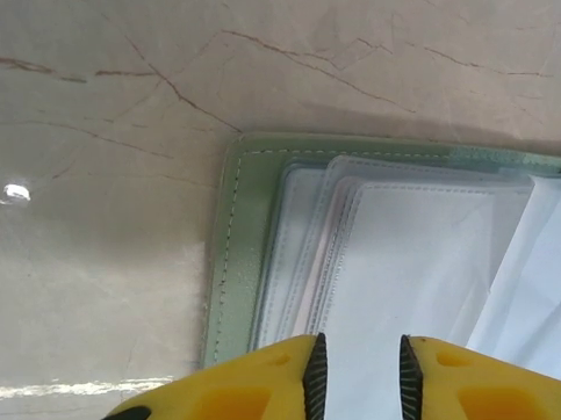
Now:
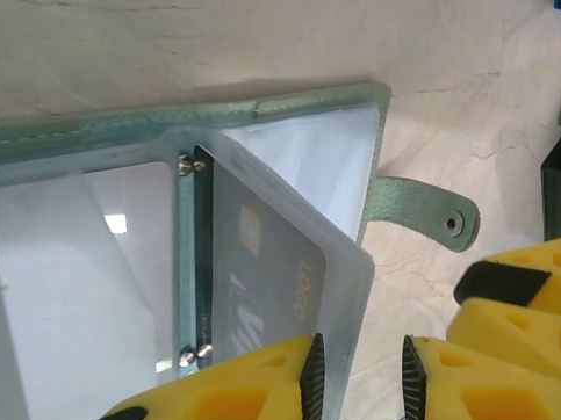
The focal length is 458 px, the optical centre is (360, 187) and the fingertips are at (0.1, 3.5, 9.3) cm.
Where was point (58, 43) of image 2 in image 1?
[461, 92]
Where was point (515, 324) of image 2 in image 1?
out of view
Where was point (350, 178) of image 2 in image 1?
out of view
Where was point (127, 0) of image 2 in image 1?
[511, 66]
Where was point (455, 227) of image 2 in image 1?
out of view
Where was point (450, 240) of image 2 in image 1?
out of view
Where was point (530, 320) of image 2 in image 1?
out of view
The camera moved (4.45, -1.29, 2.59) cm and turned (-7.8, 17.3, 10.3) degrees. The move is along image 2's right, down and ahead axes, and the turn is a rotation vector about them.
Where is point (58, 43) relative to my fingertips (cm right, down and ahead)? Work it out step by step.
Same point in image 1: (461, 92)
Lens distortion: small
With the camera's turn undone = (461, 92) rotated by (7.8, -17.3, -10.3) degrees = (298, 22)
Disparity in x = 298 − 58 = 240 px
Pixels from centre = 298 − 360 = -62 px
Depth = (focal length × move right − pixels from centre × move ahead) ÷ disparity = (458 × 4.45 − (-62) × 2.59) ÷ 240 = (2038.1 − (-160.58)) ÷ 240 = 2198.68 ÷ 240 = 9.2 cm
Right of the camera = (x − centre x) × depth ÷ focal length = (58 − 360) × 9.2 ÷ 458 = -6.1 cm
Down from the camera = (y − centre y) × depth ÷ focal length = (43 − 187) × 9.2 ÷ 458 = -2.9 cm
From the fingertips = (right, down, depth) − fingertips = (-6.1, -2.9, 9.2) − (0.1, 3.5, 9.3) = (-6.2, -6.4, -0.1) cm
Is that point where the fingertips would close? no
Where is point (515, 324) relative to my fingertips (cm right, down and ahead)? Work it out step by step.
Same point in image 1: out of view, so can't triangulate
Depth ≈ 10.8 cm
Right of the camera = (x − centre x) × depth ÷ focal length = (515 − 360) × 10.8 ÷ 458 = 3.7 cm
Down from the camera = (y − centre y) × depth ÷ focal length = (324 − 187) × 10.8 ÷ 458 = 3.2 cm
From the fingertips = (right, down, depth) − fingertips = (3.7, 3.2, 10.8) − (0.1, 3.5, 9.3) = (3.6, -0.3, 1.5) cm
Is that point where the fingertips would close? maybe
